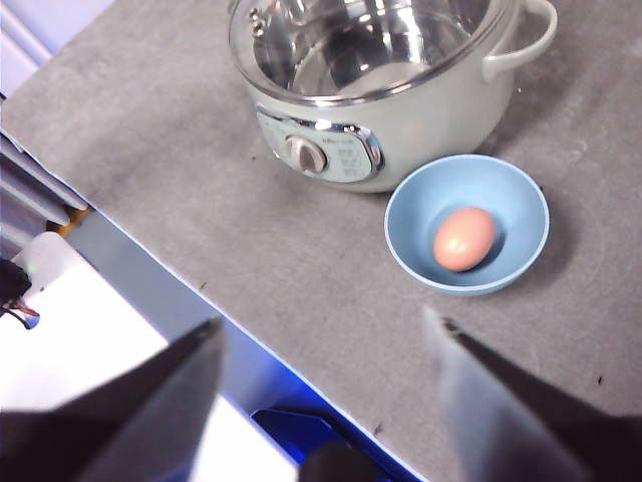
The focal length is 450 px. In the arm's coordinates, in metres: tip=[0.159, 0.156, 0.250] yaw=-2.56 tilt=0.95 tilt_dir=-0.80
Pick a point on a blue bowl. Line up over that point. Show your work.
Blue bowl: pixel (512, 192)
Where the gripper would land: (405, 444)
Error right in the picture ≈ 0.105 m
Error up in the picture ≈ 0.179 m
Picture right, in the arm's axes = (cos(yaw), sin(yaw)) = (cos(-2.56), sin(-2.56)) = (-0.836, -0.549)
Picture up, in the arm's axes = (-sin(yaw), cos(yaw)) = (0.549, -0.836)
Move = error right × picture right + error up × picture up = 0.105 × (-0.836, -0.549) + 0.179 × (0.549, -0.836) = (0.010, -0.207) m
Goal = tip + move = (0.159, 0.156) + (0.010, -0.207) = (0.169, -0.051) m
Distance to move = √(0.010² + (-0.207)²) = 0.207 m
Lined up to begin with (within 0.02 m)? 0.207 ≥ 0.02, so no
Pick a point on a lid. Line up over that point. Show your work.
Lid: pixel (361, 41)
Where the gripper would land: (405, 444)
Error right in the picture ≈ -0.012 m
Error up in the picture ≈ 0.399 m
Picture right, in the arm's axes = (cos(yaw), sin(yaw)) = (cos(-2.56), sin(-2.56)) = (-0.836, -0.549)
Picture up, in the arm's axes = (-sin(yaw), cos(yaw)) = (0.549, -0.836)
Move = error right × picture right + error up × picture up = -0.012 × (-0.836, -0.549) + 0.399 × (0.549, -0.836) = (0.229, -0.327) m
Goal = tip + move = (0.159, 0.156) + (0.229, -0.327) = (0.388, -0.171) m
Distance to move = √(0.229² + (-0.327)²) = 0.399 m
Lined up to begin with (within 0.02 m)? 0.399 ≥ 0.02, so no
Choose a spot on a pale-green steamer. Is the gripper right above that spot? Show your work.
Pale-green steamer: pixel (431, 132)
Where the gripper would land: (405, 444)
Error right in the picture ≈ 0.046 m
Error up in the picture ≈ 0.216 m
Picture right, in the arm's axes = (cos(yaw), sin(yaw)) = (cos(-2.56), sin(-2.56)) = (-0.836, -0.549)
Picture up, in the arm's axes = (-sin(yaw), cos(yaw)) = (0.549, -0.836)
Move = error right × picture right + error up × picture up = 0.046 × (-0.836, -0.549) + 0.216 × (0.549, -0.836) = (0.080, -0.206) m
Goal = tip + move = (0.159, 0.156) + (0.080, -0.206) = (0.239, -0.050) m
Distance to move = √(0.080² + (-0.206)²) = 0.221 m
Lined up (within 0.02 m)? 0.221 ≥ 0.02, so no
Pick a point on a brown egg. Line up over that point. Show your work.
Brown egg: pixel (463, 238)
Where the gripper would land: (405, 444)
Error right in the picture ≈ 0.061 m
Error up in the picture ≈ 0.142 m
Picture right, in the arm's axes = (cos(yaw), sin(yaw)) = (cos(-2.56), sin(-2.56)) = (-0.836, -0.549)
Picture up, in the arm's axes = (-sin(yaw), cos(yaw)) = (0.549, -0.836)
Move = error right × picture right + error up × picture up = 0.061 × (-0.836, -0.549) + 0.142 × (0.549, -0.836) = (0.027, -0.152) m
Goal = tip + move = (0.159, 0.156) + (0.027, -0.152) = (0.186, 0.004) m
Distance to move = √(0.027² + (-0.152)²) = 0.154 m
Lined up to begin with (within 0.02 m)? 0.154 ≥ 0.02, so no
